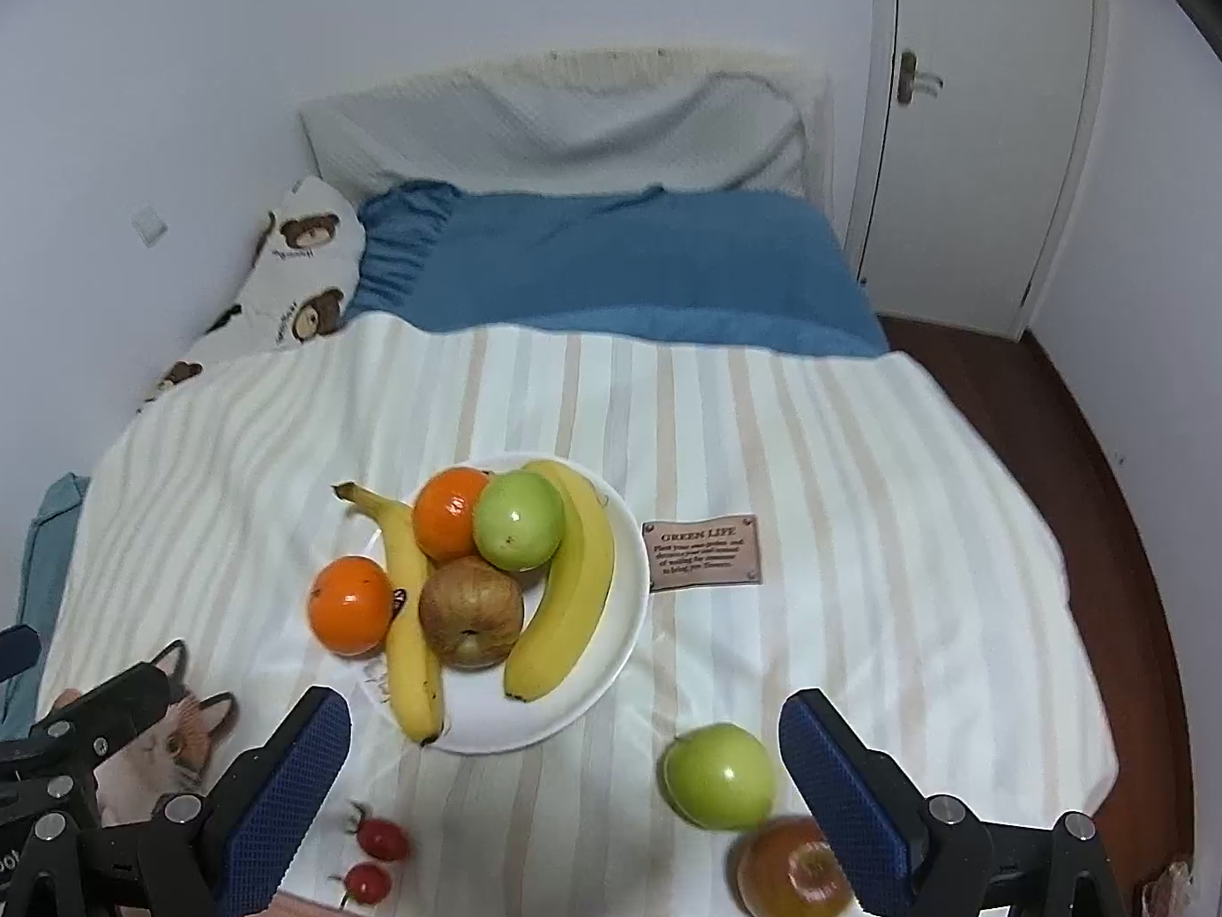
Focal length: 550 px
### Not the length, the width: how wide is the brownish-red apple at pixel <470, 611>?
(A) 5.8 cm
(B) 3.2 cm
(A)

### Can you tell how far the brownish-red apple at pixel <470, 611> is from the camera?
(A) 15.9 cm
(B) 28.6 cm
(C) 51.5 cm
(D) 8.8 cm
(B)

### i need the depth for the dark red-brown apple at pixel <796, 875>
(A) 27.2 cm
(B) 19.4 cm
(B)

### If I drew a straight line from the loose green apple at pixel <719, 775> to the brownish-red apple at pixel <470, 611>, how long would it be?
(A) 9.0 cm
(B) 15.2 cm
(C) 5.3 cm
(B)

